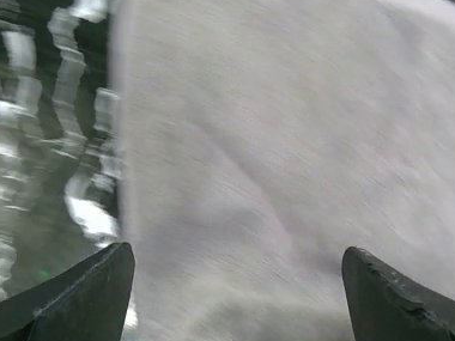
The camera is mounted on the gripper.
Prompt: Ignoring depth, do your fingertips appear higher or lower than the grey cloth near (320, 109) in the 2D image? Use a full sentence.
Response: In the 2D image, the fingertips appear lower than the grey cloth near (320, 109).

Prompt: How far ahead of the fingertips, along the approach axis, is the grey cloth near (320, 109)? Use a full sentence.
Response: The approach depth from the fingertips to the grey cloth is about 147 millimetres.

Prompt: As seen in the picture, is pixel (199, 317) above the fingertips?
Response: No.

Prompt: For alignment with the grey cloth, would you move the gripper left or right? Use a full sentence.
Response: In the photo, the grey cloth is found to the right of the gripper.

